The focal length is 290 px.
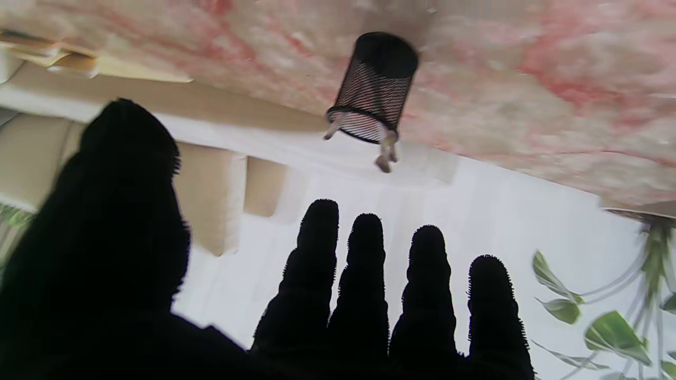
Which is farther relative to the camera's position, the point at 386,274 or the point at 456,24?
the point at 386,274

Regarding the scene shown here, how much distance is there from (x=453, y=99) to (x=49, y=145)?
855mm

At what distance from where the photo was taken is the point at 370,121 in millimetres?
320

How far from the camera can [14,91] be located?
2.170ft

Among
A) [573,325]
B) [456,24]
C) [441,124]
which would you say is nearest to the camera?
[456,24]

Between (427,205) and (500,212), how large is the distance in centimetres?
14.7

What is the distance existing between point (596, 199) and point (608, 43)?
0.462 meters

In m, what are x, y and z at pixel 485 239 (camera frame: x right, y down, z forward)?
(0.293, 0.091, 0.589)

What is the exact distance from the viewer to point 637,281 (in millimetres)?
531

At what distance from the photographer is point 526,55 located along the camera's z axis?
0.280m

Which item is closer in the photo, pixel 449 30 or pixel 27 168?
pixel 449 30

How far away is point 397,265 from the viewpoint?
580 millimetres

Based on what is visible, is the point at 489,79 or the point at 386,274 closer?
the point at 489,79

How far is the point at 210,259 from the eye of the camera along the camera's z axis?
1.887 feet

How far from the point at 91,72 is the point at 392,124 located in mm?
817

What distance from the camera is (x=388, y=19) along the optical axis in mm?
294

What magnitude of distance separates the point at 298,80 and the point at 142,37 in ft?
0.996

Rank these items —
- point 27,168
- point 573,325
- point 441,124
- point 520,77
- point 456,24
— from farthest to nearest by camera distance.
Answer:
point 27,168
point 573,325
point 441,124
point 520,77
point 456,24

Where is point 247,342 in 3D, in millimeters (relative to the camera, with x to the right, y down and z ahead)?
(-178, 278, 541)

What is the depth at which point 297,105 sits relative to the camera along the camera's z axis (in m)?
0.610

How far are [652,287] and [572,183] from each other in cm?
23.8

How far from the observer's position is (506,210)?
23.33 inches

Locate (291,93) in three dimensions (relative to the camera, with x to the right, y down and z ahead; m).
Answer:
(-0.098, -0.197, 0.558)
